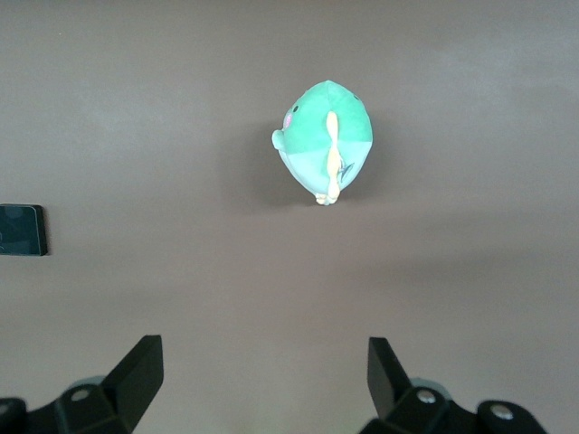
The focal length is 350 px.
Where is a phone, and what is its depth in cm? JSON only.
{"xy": [19, 229], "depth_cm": 56.2}
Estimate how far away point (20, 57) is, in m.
0.529
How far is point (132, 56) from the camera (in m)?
0.528
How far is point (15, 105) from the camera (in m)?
0.542
